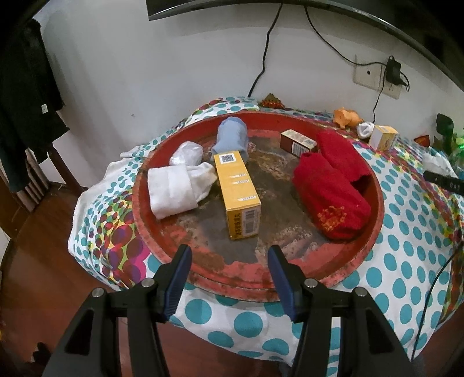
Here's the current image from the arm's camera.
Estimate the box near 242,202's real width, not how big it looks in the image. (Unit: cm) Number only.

3.0

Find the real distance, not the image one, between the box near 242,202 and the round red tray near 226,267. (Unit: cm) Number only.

6.7

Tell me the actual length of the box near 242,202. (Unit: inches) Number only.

3.8

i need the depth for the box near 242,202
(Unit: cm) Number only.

15.2

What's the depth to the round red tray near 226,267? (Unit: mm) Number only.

165

